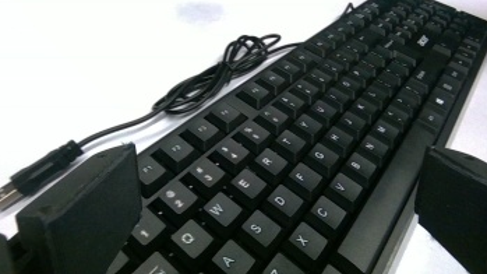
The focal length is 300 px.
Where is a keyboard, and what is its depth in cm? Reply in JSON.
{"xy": [278, 179], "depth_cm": 15.8}
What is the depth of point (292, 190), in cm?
15.5
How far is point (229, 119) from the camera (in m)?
0.18
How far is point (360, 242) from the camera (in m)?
0.14
